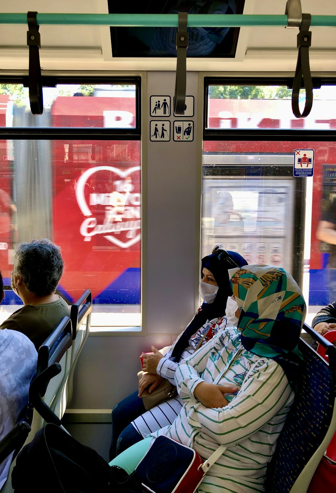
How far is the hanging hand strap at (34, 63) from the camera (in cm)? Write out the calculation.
Opposite edges: (32, 11), (36, 114)
Actual span ≈ 39.7 cm
Span in pixels = sqrt((36 - 32)^2 + (114 - 11)^2) = 103 px
Focal length ≈ 390 px
Distance from the camera = focal length * actual span / span in pixels = 390 * 39.7 / 103 = 150.3 cm
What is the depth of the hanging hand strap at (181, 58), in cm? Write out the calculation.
Opposite edges: (183, 12), (178, 116)
Actual span ≈ 38.5 cm
Span in pixels = sqrt((183 - 178)^2 + (116 - 12)^2) = 104 px
Distance from the camera = focal length * actual span / span in pixels = 390 * 38.5 / 104 = 144.4 cm
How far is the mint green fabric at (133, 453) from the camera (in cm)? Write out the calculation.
Opposite edges: (116, 466), (151, 436)
Actual span ≈ 19.2 cm
Span in pixels = sqrt((151 - 116)^2 + (466 - 436)^2) = 46 px
Distance from the camera = focal length * actual span / span in pixels = 390 * 19.2 / 46 = 162.8 cm
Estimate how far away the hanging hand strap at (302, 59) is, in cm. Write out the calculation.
Opposite edges: (302, 14), (302, 118)
Actual span ≈ 39.7 cm
Span in pixels = 118 - 14 = 104 px
Distance from the camera = focal length * actual span / span in pixels = 390 * 39.7 / 104 = 148.9 cm
